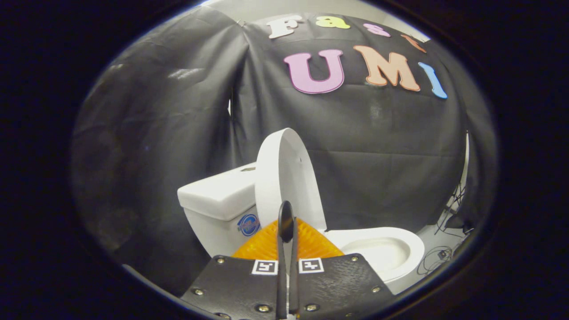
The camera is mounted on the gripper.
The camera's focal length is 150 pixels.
1. From the tank @ <213, 195>, how far is the open bowl @ <378, 249>?
around 53.9cm
2. Does the camera see the open bowl @ <378, 249> from a shorter distance than the tank @ <213, 195>?
no
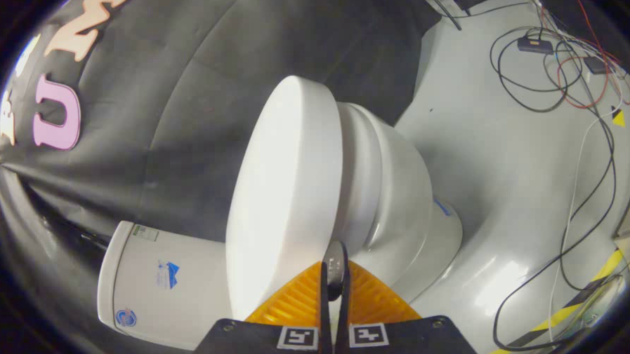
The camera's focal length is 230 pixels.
3. From the spot at pixel <221, 155>, how far is the spot at pixel <380, 322>?
around 71.5cm
4. Does the camera see the spot at pixel <220, 254> from a shorter distance than the spot at pixel <222, 199>?
yes
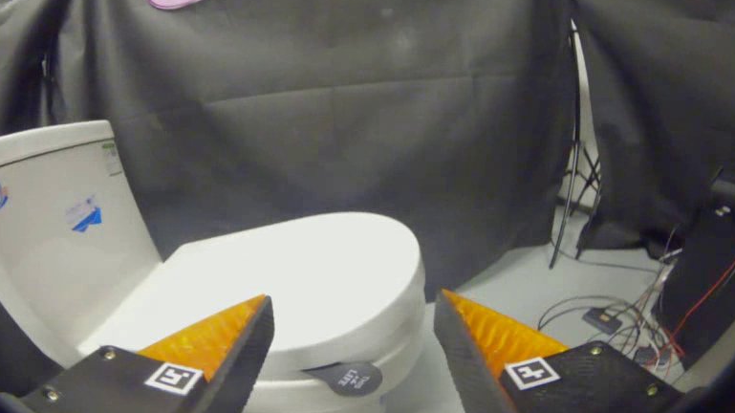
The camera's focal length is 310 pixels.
5. From the spot at pixel <482, 13>, how far is the spot at pixel <137, 37>?
around 95.3cm
6. Does the camera see the spot at pixel <439, 243> from a shorter distance than the spot at pixel <482, 13>?
no
